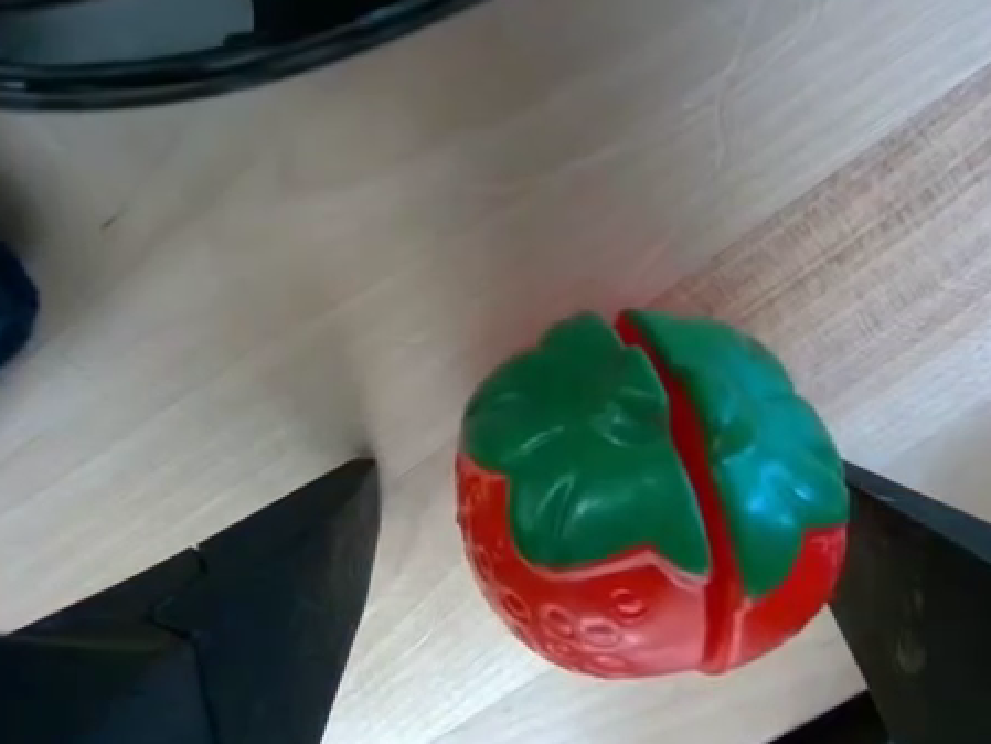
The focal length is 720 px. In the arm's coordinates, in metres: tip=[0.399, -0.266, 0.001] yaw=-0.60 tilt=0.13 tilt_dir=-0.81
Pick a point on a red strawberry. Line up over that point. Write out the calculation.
Red strawberry: pixel (654, 508)
Where the gripper would land: (573, 487)
Offset right in the image: about 0.003 m
Offset up in the image: about 0.015 m, after correcting for the viewing angle (in raw pixels, the point is below the landing spot)
Image right, in the arm's axes = (cos(yaw), sin(yaw)) = (cos(-0.60), sin(-0.60)) = (0.825, -0.565)
Image up, in the arm's axes = (-sin(yaw), cos(yaw)) = (0.565, 0.825)
Move = offset right * image right + offset up * image up = 0.003 * (0.825, -0.565) + 0.015 * (0.565, 0.825) = (0.011, 0.011) m
Goal = tip + move = (0.399, -0.266) + (0.011, 0.011) = (0.410, -0.255) m
Length of the move = sqrt(0.011^2 + 0.011^2) = 0.016 m
Already lined up (within 0.02 m)? 0.016 < 0.02, so yes
